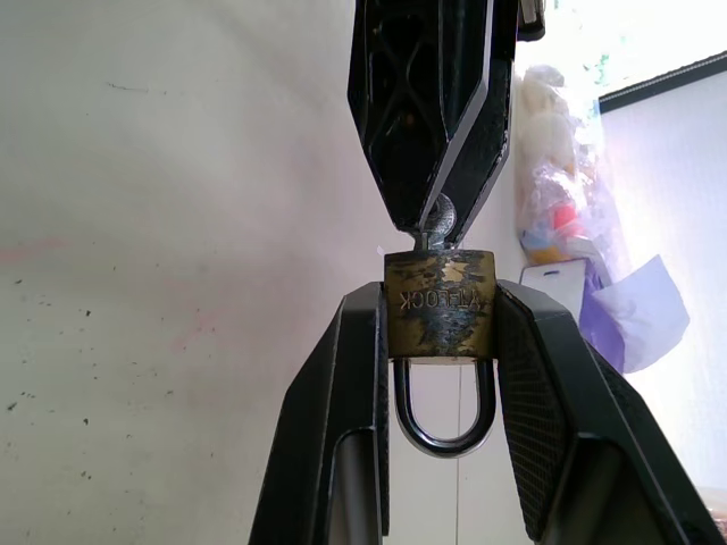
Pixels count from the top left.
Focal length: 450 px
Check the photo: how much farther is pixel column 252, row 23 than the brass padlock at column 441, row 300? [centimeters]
9.6 centimetres
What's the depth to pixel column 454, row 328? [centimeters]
8.9 centimetres
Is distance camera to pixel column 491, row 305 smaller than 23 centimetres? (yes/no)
Yes
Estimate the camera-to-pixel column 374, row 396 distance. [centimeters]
6.4 centimetres
